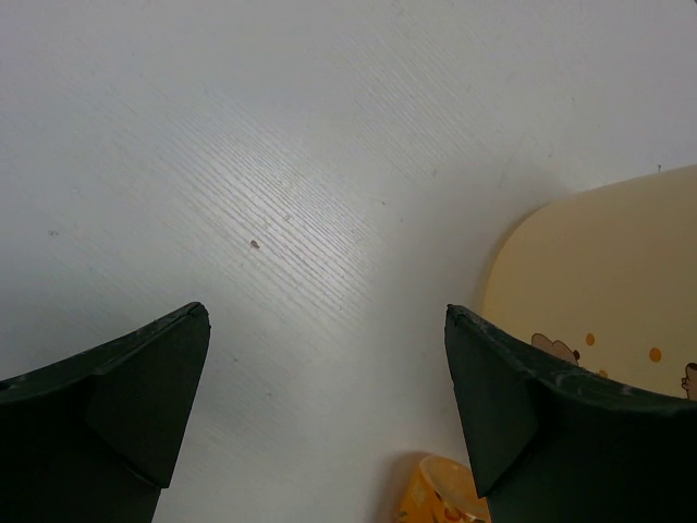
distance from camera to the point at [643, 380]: 0.206 m
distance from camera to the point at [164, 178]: 0.272 m
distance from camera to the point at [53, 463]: 0.069 m
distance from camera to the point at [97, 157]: 0.260 m
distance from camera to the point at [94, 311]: 0.259 m
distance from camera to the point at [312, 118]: 0.304 m
